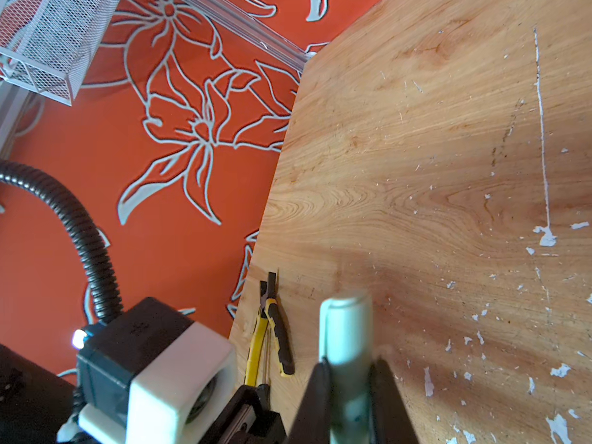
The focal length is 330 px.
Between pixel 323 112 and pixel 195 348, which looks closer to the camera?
pixel 195 348

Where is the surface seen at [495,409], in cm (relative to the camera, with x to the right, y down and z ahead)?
(13.4, 11.7, 21.0)

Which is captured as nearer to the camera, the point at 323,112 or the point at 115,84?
the point at 323,112

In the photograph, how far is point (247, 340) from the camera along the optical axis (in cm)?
60.2

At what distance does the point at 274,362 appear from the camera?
0.499 meters

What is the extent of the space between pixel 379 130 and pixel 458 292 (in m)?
0.229

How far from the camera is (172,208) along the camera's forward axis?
27.07 inches

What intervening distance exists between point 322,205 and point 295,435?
1.410 feet

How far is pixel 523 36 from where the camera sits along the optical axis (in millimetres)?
249

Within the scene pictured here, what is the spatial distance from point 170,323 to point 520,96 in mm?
288

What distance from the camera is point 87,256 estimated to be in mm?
161

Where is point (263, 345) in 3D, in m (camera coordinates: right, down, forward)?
(-0.044, 0.175, 0.539)

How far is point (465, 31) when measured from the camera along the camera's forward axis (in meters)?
0.314

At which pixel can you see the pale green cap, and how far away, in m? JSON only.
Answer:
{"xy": [346, 328], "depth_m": 0.087}

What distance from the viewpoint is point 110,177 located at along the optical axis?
0.646 metres

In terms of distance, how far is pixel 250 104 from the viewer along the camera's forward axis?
750 millimetres

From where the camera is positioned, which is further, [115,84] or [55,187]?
[115,84]

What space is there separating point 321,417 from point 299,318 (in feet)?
1.322
